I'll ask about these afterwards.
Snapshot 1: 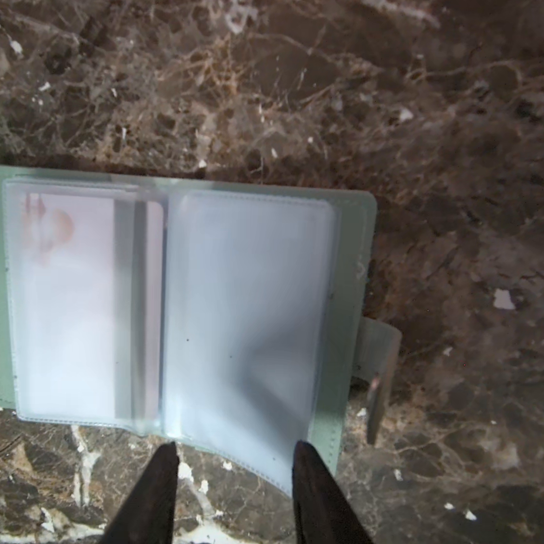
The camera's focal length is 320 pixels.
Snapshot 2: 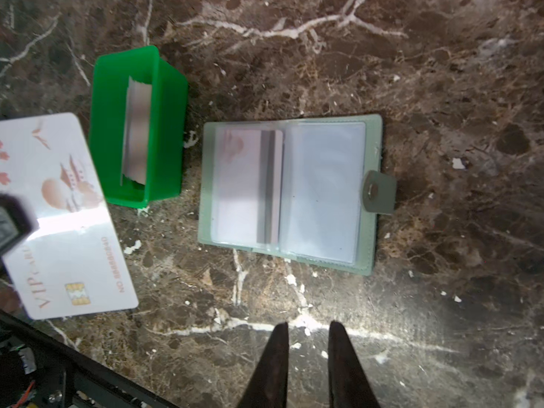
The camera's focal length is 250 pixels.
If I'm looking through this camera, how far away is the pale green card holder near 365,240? 6.8 inches.
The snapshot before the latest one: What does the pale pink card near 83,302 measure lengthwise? 3.3 inches.
